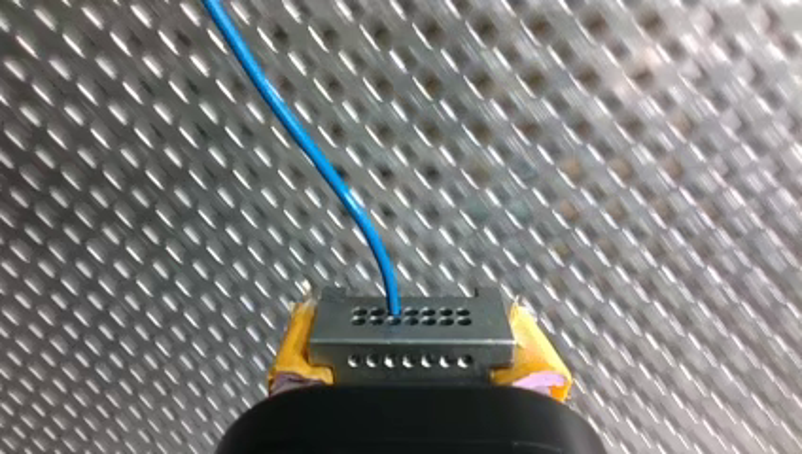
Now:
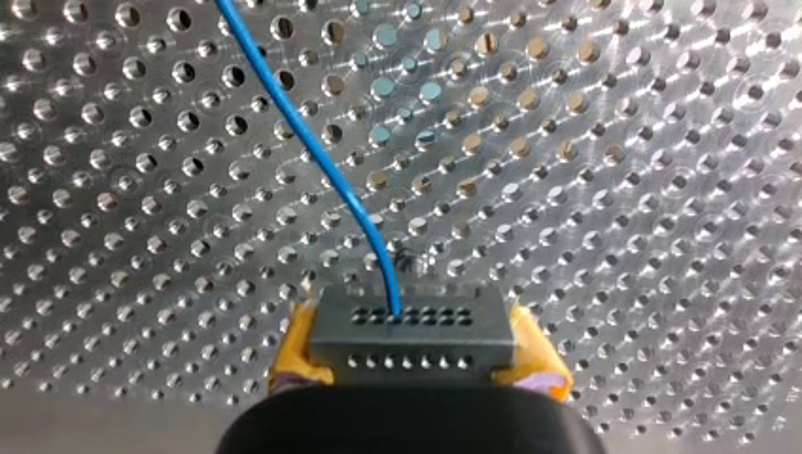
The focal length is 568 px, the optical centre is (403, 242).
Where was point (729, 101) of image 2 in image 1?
out of view
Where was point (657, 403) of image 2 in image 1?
out of view
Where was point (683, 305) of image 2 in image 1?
out of view
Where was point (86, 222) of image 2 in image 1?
out of view
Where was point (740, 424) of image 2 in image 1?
out of view
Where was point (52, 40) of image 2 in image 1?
hidden
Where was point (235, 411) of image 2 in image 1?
out of view
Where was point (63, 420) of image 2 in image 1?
out of view
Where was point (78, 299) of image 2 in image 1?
out of view
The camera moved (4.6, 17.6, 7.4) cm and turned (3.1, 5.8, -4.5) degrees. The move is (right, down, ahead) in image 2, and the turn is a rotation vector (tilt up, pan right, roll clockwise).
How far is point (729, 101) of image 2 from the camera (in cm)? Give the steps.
In image 1: out of view, so can't triangulate
Depth ≈ 23.3 cm
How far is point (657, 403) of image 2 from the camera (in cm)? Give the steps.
In image 1: out of view, so can't triangulate
Depth ≈ 30.4 cm
